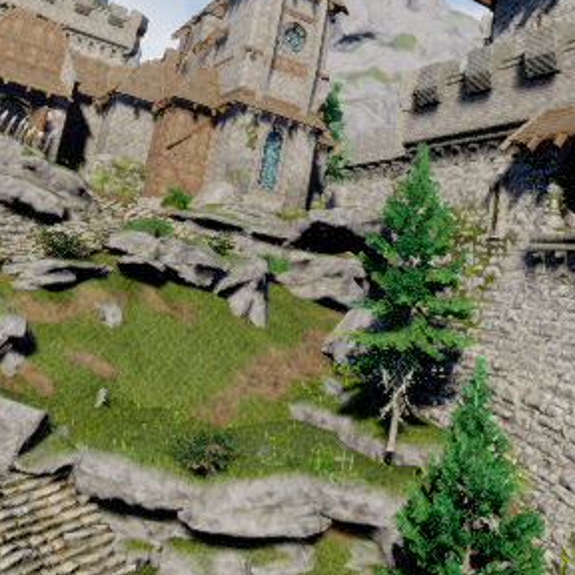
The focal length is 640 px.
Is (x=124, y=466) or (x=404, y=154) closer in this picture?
(x=124, y=466)

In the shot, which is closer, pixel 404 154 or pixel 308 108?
pixel 404 154

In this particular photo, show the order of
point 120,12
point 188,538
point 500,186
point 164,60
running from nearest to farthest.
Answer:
1. point 188,538
2. point 500,186
3. point 120,12
4. point 164,60

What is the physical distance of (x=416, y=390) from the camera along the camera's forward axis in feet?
84.5

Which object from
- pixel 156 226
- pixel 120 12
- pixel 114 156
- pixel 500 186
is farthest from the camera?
pixel 120 12

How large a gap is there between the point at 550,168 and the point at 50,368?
18.8 meters

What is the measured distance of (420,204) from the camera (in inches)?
912

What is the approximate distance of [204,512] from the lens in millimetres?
18700

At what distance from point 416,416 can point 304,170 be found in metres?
20.6

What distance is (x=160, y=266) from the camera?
28.2 meters

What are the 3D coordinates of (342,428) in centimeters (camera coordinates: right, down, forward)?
(200, 478, 2425)

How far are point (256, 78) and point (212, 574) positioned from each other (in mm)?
29345

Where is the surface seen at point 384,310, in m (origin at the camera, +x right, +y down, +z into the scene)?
(3.25, 0.61, 21.79)

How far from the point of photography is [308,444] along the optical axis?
71.6 feet

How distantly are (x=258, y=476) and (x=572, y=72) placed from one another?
54.8 feet

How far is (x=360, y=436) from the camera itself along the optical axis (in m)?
23.5

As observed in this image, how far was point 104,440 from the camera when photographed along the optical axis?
67.6 feet

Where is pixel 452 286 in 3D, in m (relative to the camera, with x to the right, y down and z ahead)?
(6.57, -0.20, 25.71)

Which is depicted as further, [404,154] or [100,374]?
[404,154]

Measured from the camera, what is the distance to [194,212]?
37087 millimetres

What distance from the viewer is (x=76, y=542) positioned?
1871cm

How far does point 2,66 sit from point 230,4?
15881 millimetres

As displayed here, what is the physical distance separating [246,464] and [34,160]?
19503 mm
